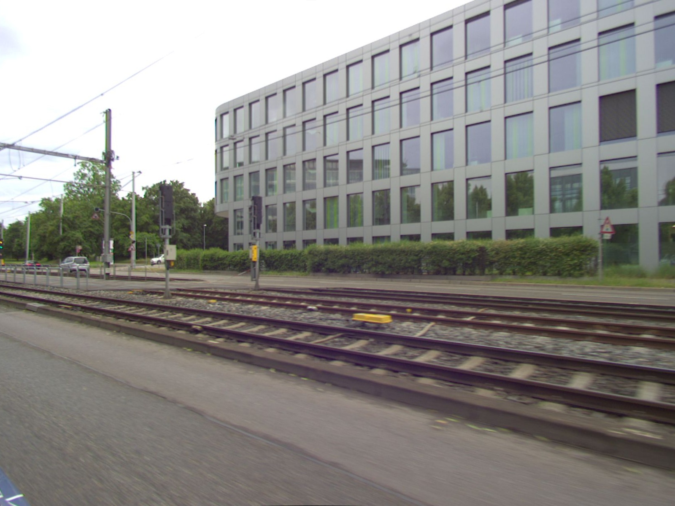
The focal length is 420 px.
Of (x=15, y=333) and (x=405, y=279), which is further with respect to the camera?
(x=405, y=279)

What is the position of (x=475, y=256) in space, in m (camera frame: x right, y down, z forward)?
(6.84, 0.17, 21.37)

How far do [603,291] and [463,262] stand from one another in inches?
246

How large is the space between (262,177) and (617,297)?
3315 cm

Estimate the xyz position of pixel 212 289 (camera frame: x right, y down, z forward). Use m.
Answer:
(-5.35, 1.52, 17.76)

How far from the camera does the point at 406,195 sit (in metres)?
32.0

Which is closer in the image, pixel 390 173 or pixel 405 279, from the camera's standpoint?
pixel 405 279

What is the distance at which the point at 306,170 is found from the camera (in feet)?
125

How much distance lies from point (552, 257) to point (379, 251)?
875cm

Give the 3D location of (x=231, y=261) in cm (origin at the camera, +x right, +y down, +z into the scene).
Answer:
(-869, 64, 3403)

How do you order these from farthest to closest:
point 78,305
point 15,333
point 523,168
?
1. point 523,168
2. point 78,305
3. point 15,333

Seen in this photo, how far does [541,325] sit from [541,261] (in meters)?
13.1

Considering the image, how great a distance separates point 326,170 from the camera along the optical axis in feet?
120

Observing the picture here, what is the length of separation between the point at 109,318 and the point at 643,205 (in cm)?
2546

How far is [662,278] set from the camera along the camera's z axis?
1738 centimetres

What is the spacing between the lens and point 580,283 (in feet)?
61.0

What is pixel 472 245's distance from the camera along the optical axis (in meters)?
21.4

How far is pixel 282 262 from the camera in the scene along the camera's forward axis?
32.5 meters

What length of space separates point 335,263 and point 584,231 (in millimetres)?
14348

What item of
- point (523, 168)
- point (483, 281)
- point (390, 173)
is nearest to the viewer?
point (483, 281)

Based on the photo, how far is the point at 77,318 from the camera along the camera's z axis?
9.49 metres

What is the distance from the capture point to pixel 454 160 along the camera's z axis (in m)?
29.2

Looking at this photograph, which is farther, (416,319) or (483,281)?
(483,281)
